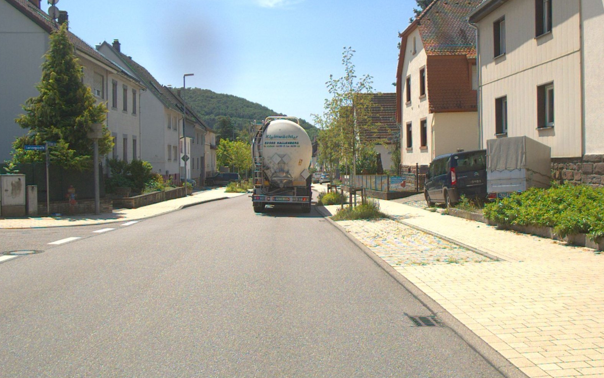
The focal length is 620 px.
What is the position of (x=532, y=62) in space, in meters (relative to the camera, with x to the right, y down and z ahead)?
(7.63, -3.99, 20.26)

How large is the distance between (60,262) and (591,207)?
33.0ft

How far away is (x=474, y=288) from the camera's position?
8076 millimetres

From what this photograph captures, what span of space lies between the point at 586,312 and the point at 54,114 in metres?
20.6

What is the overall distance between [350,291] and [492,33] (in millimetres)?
18397

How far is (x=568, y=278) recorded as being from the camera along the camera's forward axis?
845cm

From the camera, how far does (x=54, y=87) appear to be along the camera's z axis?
23.0 m

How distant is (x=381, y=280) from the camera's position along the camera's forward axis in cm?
911

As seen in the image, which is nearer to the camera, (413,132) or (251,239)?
(251,239)

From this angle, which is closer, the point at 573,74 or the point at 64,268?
the point at 64,268

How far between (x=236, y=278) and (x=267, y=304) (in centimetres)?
189

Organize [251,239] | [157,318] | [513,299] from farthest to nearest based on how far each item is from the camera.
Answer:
[251,239] > [513,299] > [157,318]

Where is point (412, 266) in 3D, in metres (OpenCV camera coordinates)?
(1.82, 1.22, 10.17)

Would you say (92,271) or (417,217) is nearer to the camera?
(92,271)

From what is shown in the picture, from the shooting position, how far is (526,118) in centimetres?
2097

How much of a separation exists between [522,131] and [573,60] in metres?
4.13

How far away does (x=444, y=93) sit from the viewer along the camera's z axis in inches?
1298

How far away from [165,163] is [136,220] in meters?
32.7

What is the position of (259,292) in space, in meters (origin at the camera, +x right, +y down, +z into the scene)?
(-0.55, 1.28, 8.06)

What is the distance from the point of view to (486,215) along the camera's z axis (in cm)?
1668

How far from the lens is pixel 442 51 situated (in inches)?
1303

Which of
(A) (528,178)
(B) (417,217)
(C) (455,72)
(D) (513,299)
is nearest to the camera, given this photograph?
(D) (513,299)

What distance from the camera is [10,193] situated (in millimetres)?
20322
